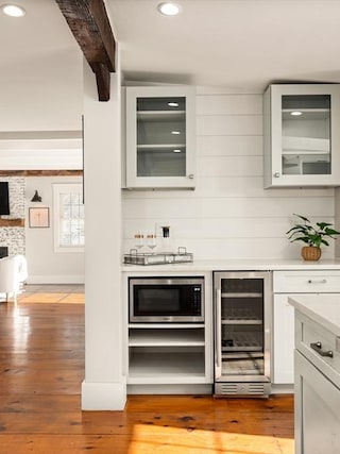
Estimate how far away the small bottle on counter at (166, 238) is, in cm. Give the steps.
Edges: (166, 225), (166, 252)
True size ≈ 21.2 cm
Size in pixels = 252 − 225 = 27 px
Focal length ≈ 470 px
Depth = focal length × true size / size in pixels = 470 × 21.2 / 27 = 369.0 cm
